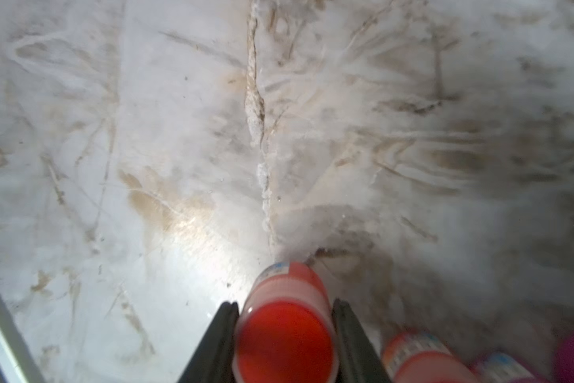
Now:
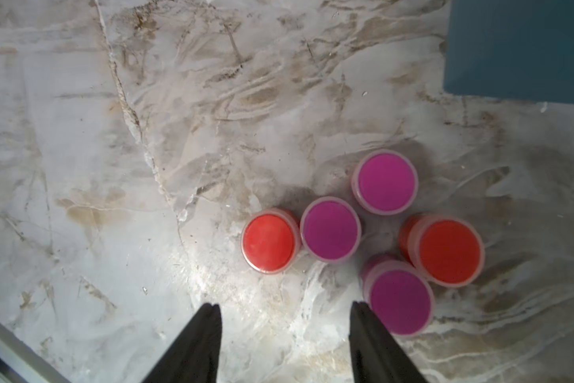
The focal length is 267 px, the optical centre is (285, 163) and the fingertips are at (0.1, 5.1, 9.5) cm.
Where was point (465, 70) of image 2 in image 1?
out of view
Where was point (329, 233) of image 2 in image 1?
out of view
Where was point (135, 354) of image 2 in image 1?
out of view
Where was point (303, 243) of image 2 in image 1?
out of view
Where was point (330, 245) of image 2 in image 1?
out of view
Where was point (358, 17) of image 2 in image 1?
out of view
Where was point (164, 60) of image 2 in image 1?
[327, 46]
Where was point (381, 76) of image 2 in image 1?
out of view
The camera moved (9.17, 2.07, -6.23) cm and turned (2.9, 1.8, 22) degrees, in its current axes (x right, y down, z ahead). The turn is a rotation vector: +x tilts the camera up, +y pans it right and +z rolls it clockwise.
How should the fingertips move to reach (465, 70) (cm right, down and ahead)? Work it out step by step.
Same point in image 1: out of view, so can't triangulate
Depth by eye: about 8.9 cm
Right of the camera: about 6.0 cm
Down from the camera: about -2.9 cm
Offset = (right, down, depth) - fingertips = (6.0, -2.9, 8.9) - (0.1, 5.1, 9.5) = (5.9, -8.0, -0.6) cm
Would the fingertips close on that exact spot? no
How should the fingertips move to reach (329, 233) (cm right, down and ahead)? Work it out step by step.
Same point in image 1: out of view, so can't triangulate
Depth by eye: about 14.6 cm
Right of the camera: about 2.4 cm
Down from the camera: about 3.6 cm
Offset = (right, down, depth) - fingertips = (2.4, 3.6, 14.6) - (0.1, 5.1, 9.5) = (2.3, -1.5, 5.1) cm
Would the fingertips close on that exact spot? no
